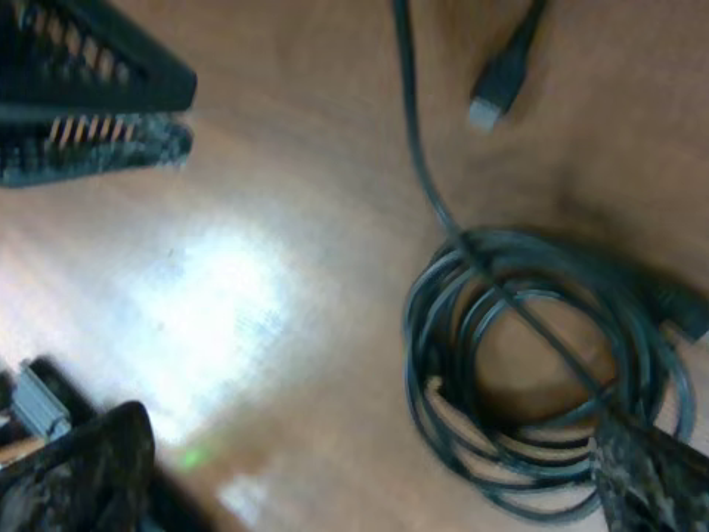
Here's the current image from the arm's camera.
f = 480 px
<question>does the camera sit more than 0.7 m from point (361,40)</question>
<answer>no</answer>
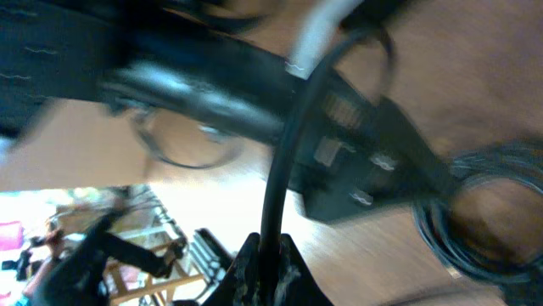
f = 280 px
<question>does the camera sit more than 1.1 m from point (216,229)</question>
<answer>no</answer>
